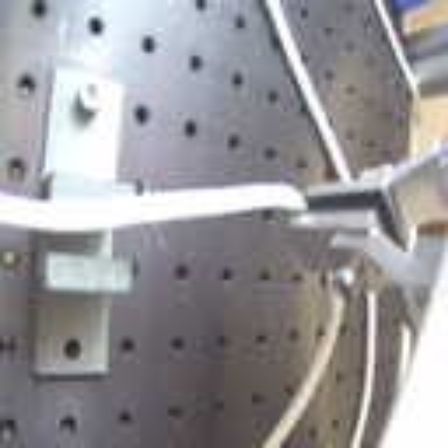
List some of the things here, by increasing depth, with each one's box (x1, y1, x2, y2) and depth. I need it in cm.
metal bracket: [35, 70, 136, 374]; 10.8 cm
metal screw: [77, 80, 102, 116]; 13.1 cm

